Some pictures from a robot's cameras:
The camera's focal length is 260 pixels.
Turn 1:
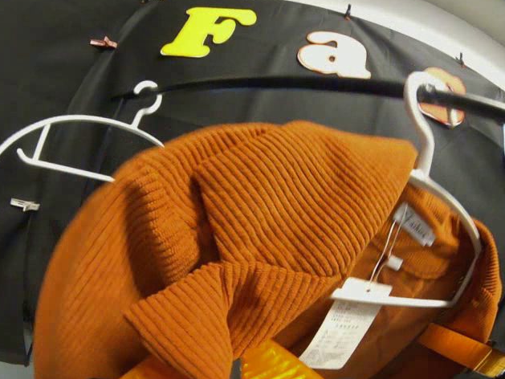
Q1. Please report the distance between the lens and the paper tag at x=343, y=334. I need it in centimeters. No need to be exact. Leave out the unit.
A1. 16

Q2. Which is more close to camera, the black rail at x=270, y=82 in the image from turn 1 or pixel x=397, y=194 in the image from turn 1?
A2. pixel x=397, y=194 in the image from turn 1

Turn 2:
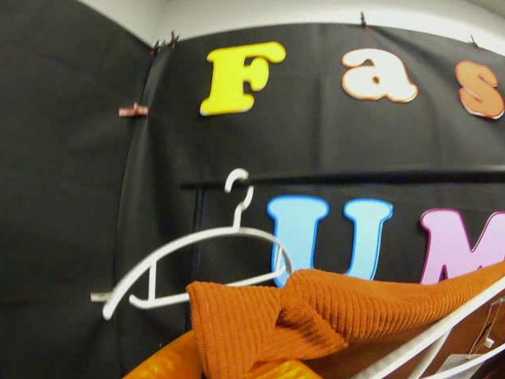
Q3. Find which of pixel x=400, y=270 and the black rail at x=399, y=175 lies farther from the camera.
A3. pixel x=400, y=270

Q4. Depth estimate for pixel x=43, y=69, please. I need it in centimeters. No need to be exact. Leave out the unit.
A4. 47

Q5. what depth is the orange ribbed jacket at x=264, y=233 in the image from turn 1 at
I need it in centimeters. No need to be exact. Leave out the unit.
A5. 11

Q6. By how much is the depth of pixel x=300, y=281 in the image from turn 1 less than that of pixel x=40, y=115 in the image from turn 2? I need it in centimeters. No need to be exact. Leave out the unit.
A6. 39

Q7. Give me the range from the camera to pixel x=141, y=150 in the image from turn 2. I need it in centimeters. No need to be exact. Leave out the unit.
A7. 81

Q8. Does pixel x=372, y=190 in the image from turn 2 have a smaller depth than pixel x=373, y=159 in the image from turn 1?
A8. No

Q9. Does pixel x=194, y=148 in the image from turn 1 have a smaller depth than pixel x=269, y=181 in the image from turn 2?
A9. Yes

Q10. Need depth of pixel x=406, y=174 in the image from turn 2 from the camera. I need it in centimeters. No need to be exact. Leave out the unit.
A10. 21

